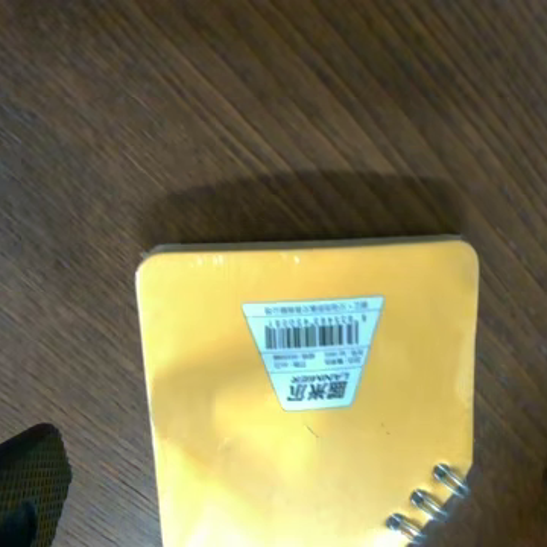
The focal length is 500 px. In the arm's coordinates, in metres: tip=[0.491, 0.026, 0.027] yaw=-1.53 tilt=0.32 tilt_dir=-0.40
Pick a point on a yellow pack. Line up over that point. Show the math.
Yellow pack: at (307, 339)
Going straight down, the gripper lands at: (296, 400)
Gap right in the image ~ 0.003 m
Gap up in the image ~ 0.015 m
Image right, in the arm's axes = (cos(yaw), sin(yaw)) = (cos(-1.53), sin(-1.53)) = (0.041, -0.999)
Image up, in the arm's axes = (-sin(yaw), cos(yaw)) = (0.999, 0.041)
Move = gap right * image right + gap up * image up = 0.003 * (0.041, -0.999) + 0.015 * (0.999, 0.041) = (0.015, -0.002) m
Target = tip + move = (0.491, 0.026) + (0.015, -0.002) = (0.506, 0.024) m
Distance to move = sqrt(0.015**2 + (-0.002)**2) = 0.015 m
Lined up to begin with (within 0.02 m)? 0.015 < 0.02, so yes
